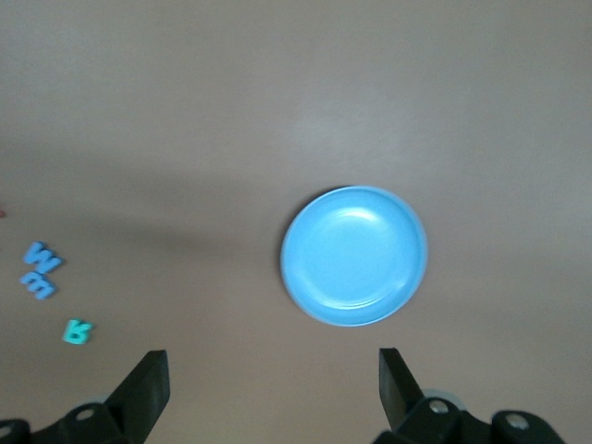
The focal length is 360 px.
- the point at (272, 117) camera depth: 46.5 cm
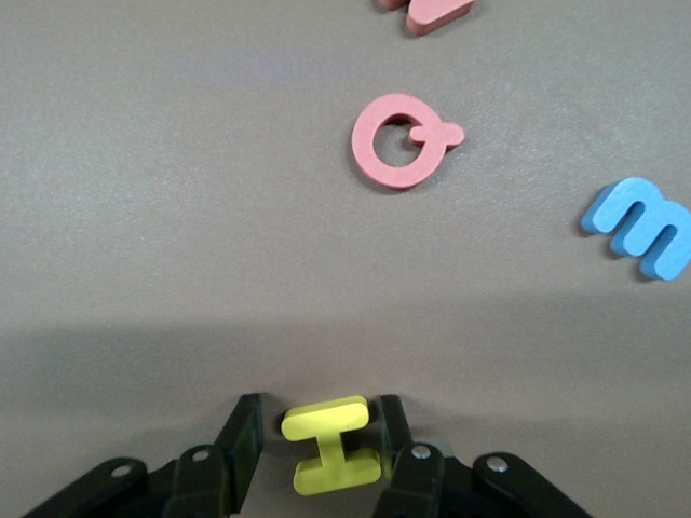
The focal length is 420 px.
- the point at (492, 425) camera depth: 15.6 cm
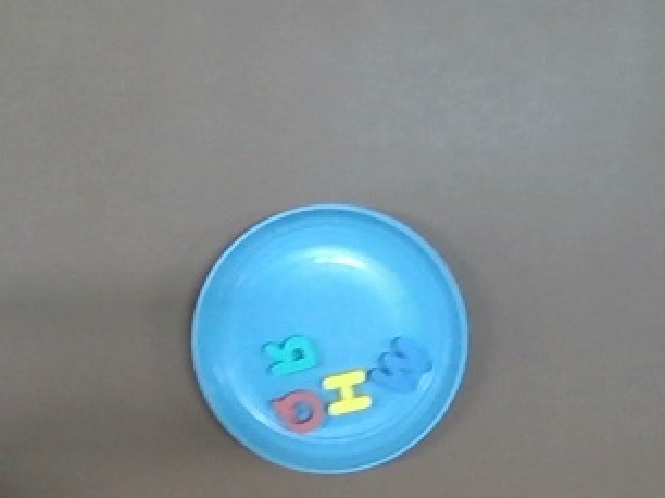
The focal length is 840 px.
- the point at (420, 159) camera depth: 61.9 cm
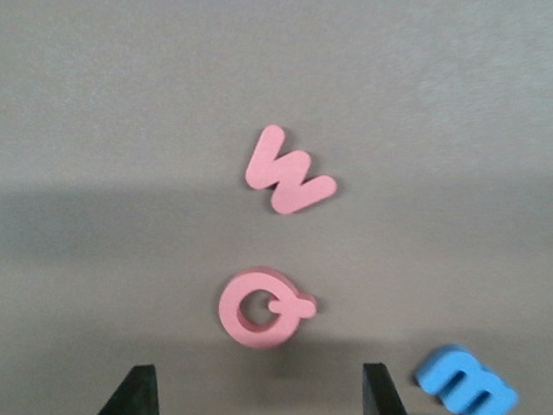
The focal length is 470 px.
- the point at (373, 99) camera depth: 18.4 cm
